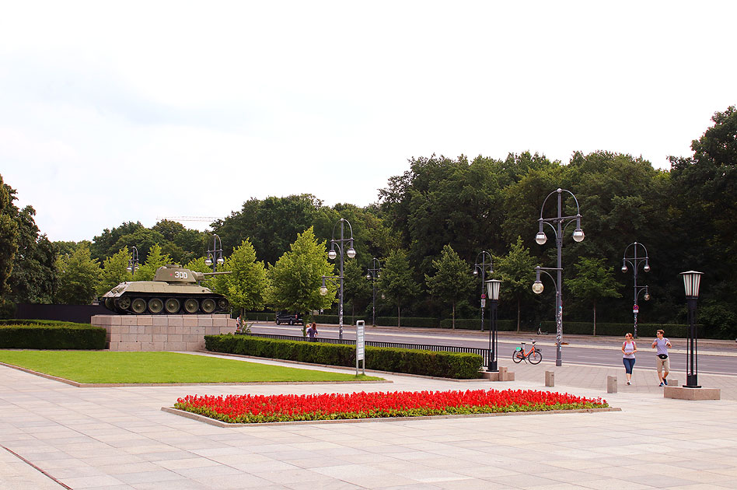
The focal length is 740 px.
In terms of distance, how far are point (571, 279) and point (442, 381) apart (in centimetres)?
4070

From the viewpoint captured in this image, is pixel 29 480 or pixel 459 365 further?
pixel 459 365

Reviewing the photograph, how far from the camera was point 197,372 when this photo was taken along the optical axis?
23.4 m

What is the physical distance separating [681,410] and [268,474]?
11508mm

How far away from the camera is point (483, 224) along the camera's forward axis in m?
78.8

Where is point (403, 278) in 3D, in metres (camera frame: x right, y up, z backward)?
(3.58, -3.42, -76.56)

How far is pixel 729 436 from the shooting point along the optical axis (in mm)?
12500

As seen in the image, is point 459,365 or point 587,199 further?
point 587,199

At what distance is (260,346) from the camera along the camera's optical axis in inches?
1286

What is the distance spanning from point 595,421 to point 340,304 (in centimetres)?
2964

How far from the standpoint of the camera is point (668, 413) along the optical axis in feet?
51.8

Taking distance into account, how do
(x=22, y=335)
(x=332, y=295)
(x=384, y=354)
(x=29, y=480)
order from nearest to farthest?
(x=29, y=480), (x=384, y=354), (x=22, y=335), (x=332, y=295)

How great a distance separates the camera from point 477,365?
23.2 m

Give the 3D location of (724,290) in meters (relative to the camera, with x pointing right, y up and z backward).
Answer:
(26.49, -3.39, -55.12)

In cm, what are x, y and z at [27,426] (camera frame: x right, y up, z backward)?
(-543, -289, -1180)

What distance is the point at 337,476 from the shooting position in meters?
8.38

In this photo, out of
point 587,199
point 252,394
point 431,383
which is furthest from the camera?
point 587,199

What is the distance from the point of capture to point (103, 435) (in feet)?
36.0

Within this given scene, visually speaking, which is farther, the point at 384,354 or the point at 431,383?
the point at 384,354

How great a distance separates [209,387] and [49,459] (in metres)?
9.89

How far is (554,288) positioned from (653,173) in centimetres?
1288

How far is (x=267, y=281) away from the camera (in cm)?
5284

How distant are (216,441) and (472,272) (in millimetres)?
65850
